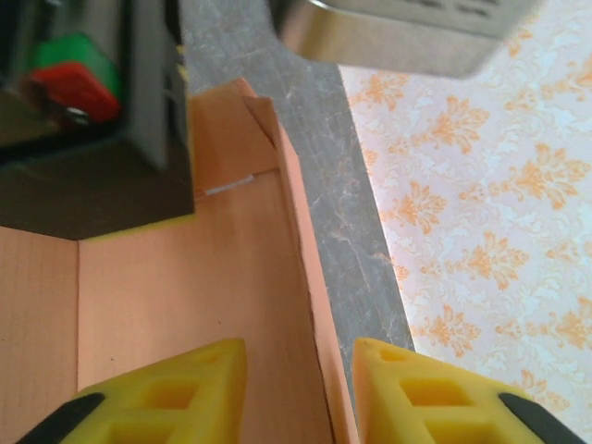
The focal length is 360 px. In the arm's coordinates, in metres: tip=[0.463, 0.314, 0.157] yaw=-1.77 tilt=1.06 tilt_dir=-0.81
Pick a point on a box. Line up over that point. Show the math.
Box: at (97, 309)
Going straight down, the gripper lands at: (107, 350)
Gap right in the picture ~ -0.024 m
Gap up in the picture ~ 0.014 m
Picture right, in the arm's axes = (cos(yaw), sin(yaw)) = (cos(-1.77), sin(-1.77)) = (-0.198, -0.980)
Picture up, in the arm's axes = (-sin(yaw), cos(yaw)) = (0.980, -0.198)
Move = gap right * picture right + gap up * picture up = -0.024 * (-0.198, -0.980) + 0.014 * (0.980, -0.198) = (0.018, 0.021) m
New position = tip + move = (0.463, 0.314) + (0.018, 0.021) = (0.481, 0.335) m
Distance to move = sqrt(0.018**2 + 0.021**2) = 0.028 m
Lined up before the move (within 0.02 m)? 0.028 >= 0.02, so no
